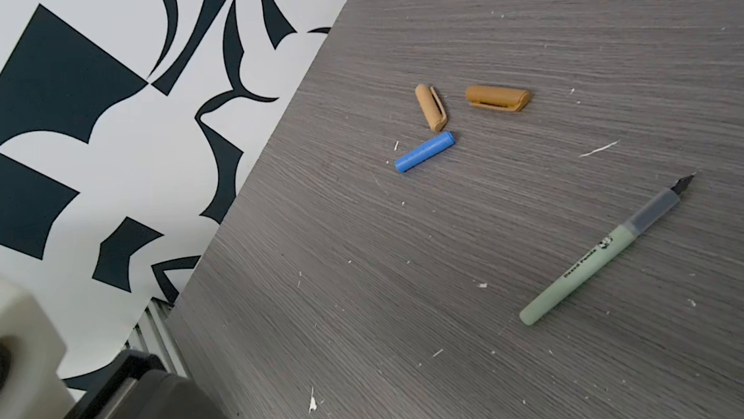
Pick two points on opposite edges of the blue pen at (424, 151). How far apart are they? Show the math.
True size ≈ 5.8 cm
Edges: (396, 168), (452, 135)
Size in the image = sqrt((452 - 396)^2 + (168 - 135)^2) = 65 px
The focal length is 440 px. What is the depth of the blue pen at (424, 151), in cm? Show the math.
Distance from the camera = focal length * true size / size in the image = 440 * 5.8 / 65 = 39.3 cm
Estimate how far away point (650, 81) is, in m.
0.30
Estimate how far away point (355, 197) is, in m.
0.46
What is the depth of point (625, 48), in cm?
32.0
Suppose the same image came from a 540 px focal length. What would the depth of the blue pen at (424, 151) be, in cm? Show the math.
Distance from the camera = focal length * true size / size in the image = 540 * 5.8 / 65 = 48.2 cm
